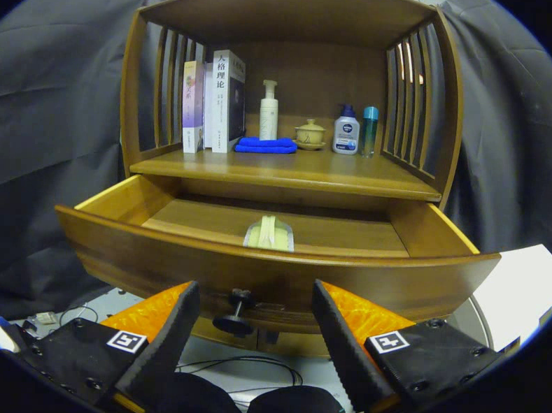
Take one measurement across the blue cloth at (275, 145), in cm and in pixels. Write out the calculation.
Actual span ≈ 12.7 cm
Edges: (237, 144), (296, 146)
Apparent span = √((296 - 237)² + (146 - 144)²) = 59 px
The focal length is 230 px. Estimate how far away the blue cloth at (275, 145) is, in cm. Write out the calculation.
Distance = focal length · actual span / apparent span = 230 · 12.7 / 59 = 49.5 cm
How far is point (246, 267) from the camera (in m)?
0.150
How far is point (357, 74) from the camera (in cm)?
50.5
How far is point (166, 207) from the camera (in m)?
0.440
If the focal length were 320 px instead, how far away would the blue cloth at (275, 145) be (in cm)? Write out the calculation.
Distance = focal length · actual span / apparent span = 320 · 12.7 / 59 = 68.9 cm
